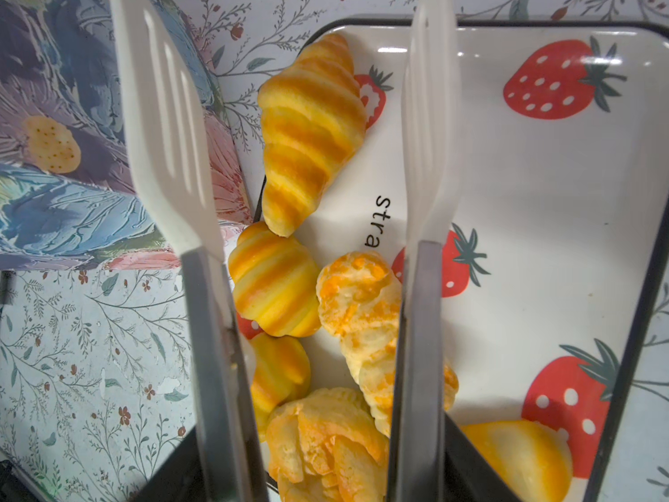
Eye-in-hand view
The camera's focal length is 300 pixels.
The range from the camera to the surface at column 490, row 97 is 8.4 inches.
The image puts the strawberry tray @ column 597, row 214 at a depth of 7.5 inches.
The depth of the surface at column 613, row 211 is 7.4 inches.
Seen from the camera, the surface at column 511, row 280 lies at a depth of 8.1 inches.
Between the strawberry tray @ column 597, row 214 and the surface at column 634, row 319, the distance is 2.4 inches.
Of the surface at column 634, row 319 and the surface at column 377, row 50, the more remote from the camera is the surface at column 377, row 50.
